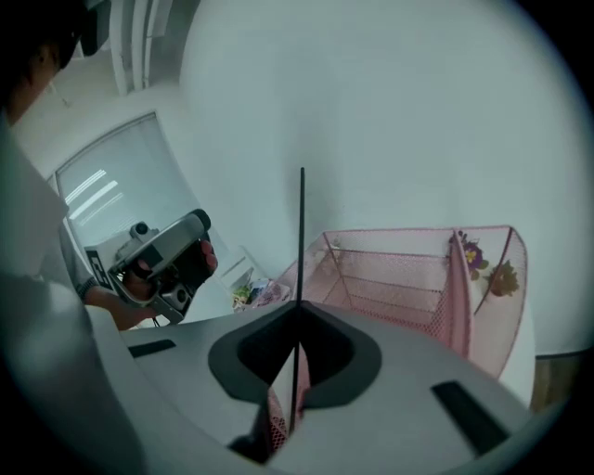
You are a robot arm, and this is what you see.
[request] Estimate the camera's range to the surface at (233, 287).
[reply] Close to 106 cm.
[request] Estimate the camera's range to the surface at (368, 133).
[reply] Close to 32 cm.
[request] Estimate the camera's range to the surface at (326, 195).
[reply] Close to 52 cm.
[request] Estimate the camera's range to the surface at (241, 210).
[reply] Close to 90 cm.
